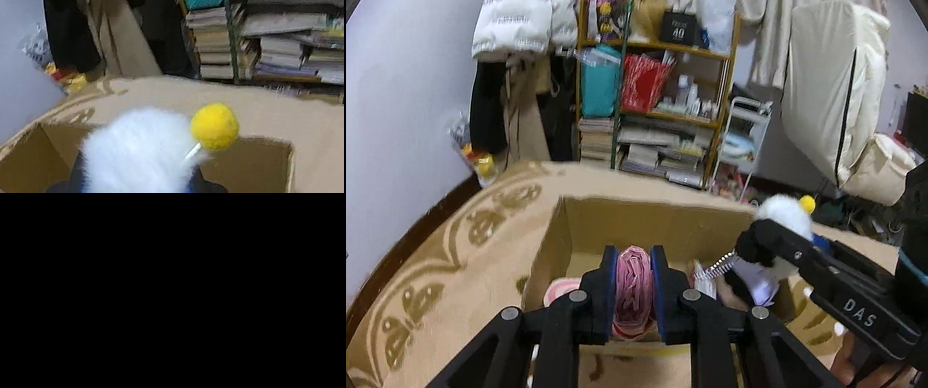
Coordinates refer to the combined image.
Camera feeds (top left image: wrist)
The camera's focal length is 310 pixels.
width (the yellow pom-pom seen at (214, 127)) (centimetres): 1.5
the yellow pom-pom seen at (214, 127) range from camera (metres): 0.097
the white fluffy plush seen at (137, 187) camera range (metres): 0.096
